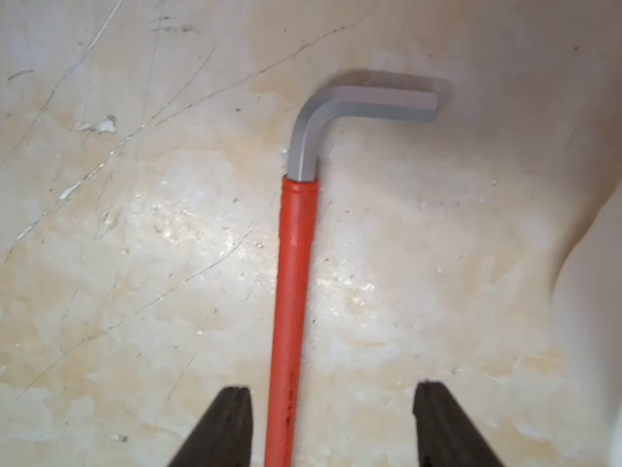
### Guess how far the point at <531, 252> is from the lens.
Roughly 6.5 in.

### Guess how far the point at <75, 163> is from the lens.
Roughly 6.5 in.

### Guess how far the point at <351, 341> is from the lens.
Roughly 7.3 in.

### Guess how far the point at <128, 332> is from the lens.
Roughly 7.6 in.

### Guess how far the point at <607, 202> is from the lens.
Roughly 5.9 in.

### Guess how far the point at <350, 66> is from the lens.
Roughly 5.7 in.

